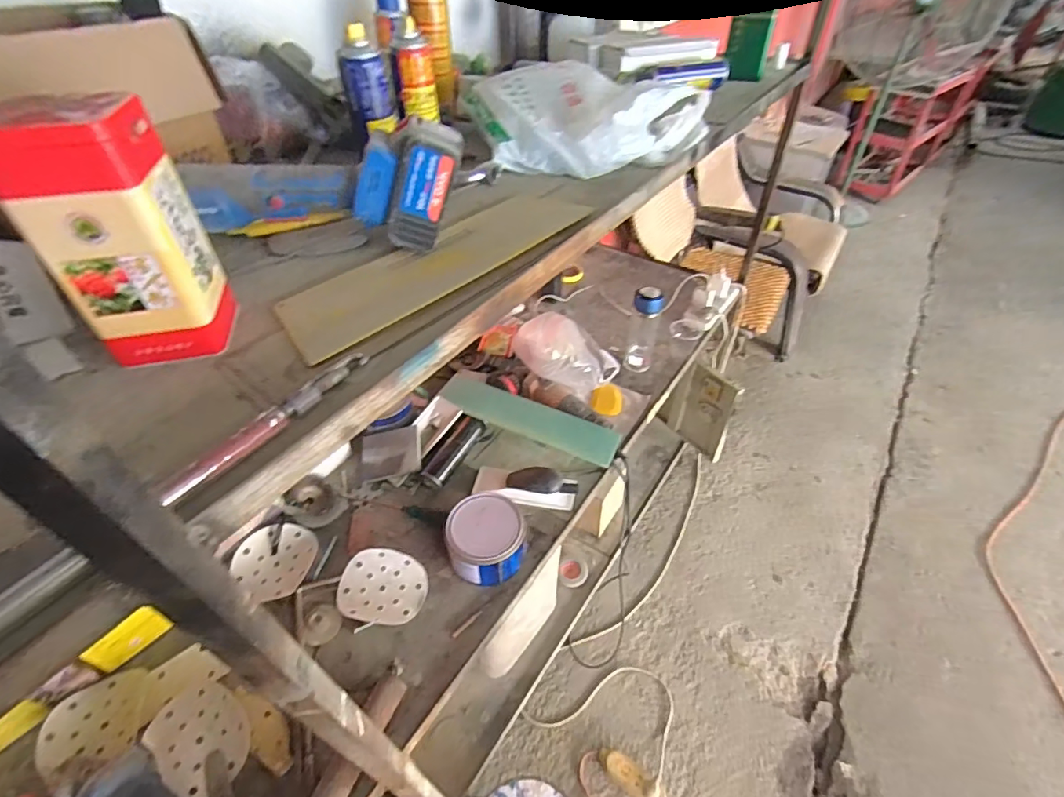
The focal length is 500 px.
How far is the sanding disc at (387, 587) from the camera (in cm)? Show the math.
Endpoints: (336, 587), (429, 587)
True span ≈ 15.5 cm
Span in the image = 429 - 336 = 93 px
Depth = focal length · true span / span in the image = 500 · 15.5 / 93 = 83.3 cm
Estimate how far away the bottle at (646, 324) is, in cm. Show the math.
Endpoints: (651, 286), (637, 372)
True span ≈ 20.4 cm
Span in the image = √((651 - 637)² + (372 - 286)²) = 87 px
Depth = focal length · true span / span in the image = 500 · 20.4 / 87 = 117.2 cm
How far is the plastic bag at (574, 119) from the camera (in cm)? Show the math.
Endpoints: (468, 109), (707, 132)
True span ≈ 34.3 cm
Span in the image = √((707 - 468)² + (132 - 109)²) = 240 px
Depth = focal length · true span / span in the image = 500 · 34.3 / 240 = 71.5 cm
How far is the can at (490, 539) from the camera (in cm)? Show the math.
Endpoints: (485, 493), (485, 586)
True span ≈ 16.1 cm
Span in the image = 586 - 493 = 93 px
Depth = focal length · true span / span in the image = 500 · 16.1 / 93 = 86.6 cm
